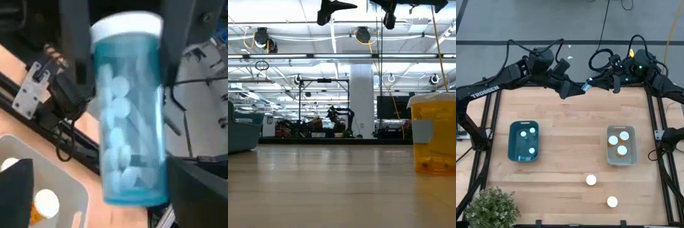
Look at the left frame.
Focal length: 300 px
Question: Quick check: width of the blue bottle at (128, 111)?
A. 0.022 m B. 0.043 m
Answer: A

Question: Looking at this picture, how long is the blue bottle at (128, 111)?
A. 0.042 m B. 0.026 m C. 0.068 m
Answer: C

Question: In this picture, how far from the camera is the blue bottle at (128, 111)?
A. 0.101 m B. 0.194 m C. 0.053 m
Answer: A

